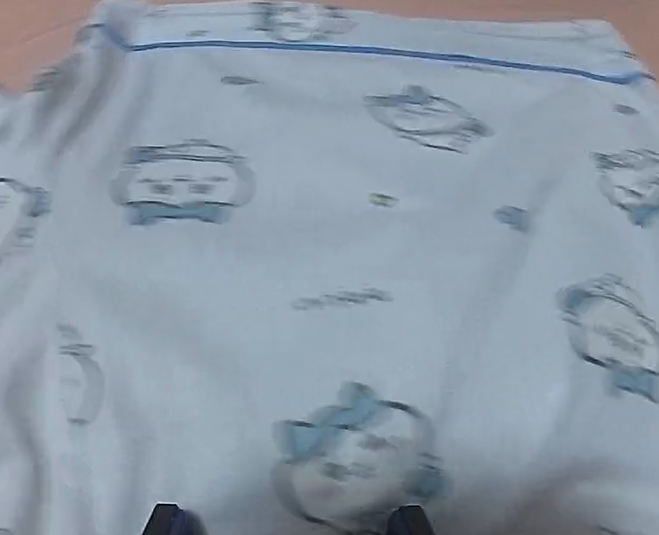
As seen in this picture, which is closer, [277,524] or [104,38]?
[277,524]

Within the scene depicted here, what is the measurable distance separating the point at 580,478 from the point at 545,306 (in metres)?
0.048

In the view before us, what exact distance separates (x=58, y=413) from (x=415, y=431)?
84 mm

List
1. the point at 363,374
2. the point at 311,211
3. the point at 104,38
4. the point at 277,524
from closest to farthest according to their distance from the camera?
the point at 277,524, the point at 363,374, the point at 311,211, the point at 104,38

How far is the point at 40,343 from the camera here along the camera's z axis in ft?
0.407

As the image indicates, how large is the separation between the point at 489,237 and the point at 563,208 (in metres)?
0.034

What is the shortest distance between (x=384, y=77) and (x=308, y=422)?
13.6 centimetres

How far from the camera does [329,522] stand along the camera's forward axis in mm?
106

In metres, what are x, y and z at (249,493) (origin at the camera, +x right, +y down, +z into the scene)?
(-0.017, 0.047, 0.108)

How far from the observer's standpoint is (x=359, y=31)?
0.217 m

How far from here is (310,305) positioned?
0.451 feet

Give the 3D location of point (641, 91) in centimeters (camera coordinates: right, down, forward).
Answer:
(14.5, -8.8, 21.9)

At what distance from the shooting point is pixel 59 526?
0.099m

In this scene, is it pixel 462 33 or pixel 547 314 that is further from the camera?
pixel 462 33

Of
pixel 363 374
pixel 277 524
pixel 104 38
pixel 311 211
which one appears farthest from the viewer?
pixel 104 38

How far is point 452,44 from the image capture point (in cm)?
22.0

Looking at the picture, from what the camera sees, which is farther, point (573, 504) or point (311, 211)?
point (311, 211)

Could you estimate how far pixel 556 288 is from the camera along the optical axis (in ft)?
0.488

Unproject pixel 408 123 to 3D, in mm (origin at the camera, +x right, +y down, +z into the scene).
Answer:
(27, -50, 184)

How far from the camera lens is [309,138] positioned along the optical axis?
174 millimetres

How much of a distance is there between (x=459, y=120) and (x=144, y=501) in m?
0.158

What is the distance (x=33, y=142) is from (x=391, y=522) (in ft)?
0.515

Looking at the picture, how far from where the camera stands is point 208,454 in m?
0.113
